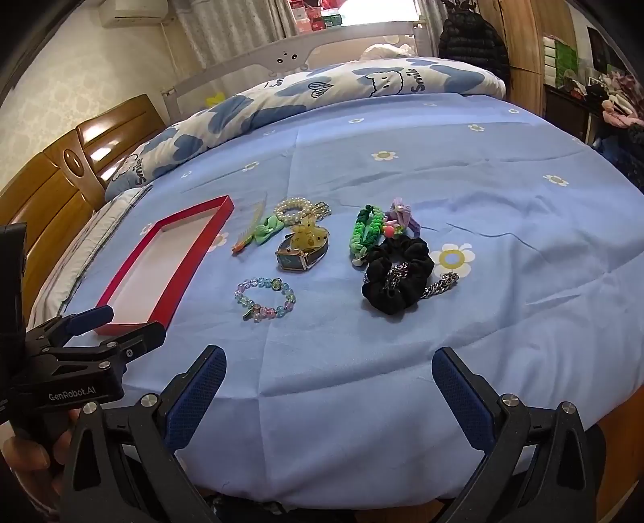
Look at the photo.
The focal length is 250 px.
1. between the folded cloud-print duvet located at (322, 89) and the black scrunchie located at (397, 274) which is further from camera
The folded cloud-print duvet
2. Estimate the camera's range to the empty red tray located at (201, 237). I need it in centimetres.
32.9 centimetres
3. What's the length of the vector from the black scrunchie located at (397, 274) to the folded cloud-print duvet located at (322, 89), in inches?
36.1 inches
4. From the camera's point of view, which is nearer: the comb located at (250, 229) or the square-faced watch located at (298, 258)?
The square-faced watch
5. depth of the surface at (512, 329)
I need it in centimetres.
15.2 centimetres
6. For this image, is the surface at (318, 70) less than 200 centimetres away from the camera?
Yes
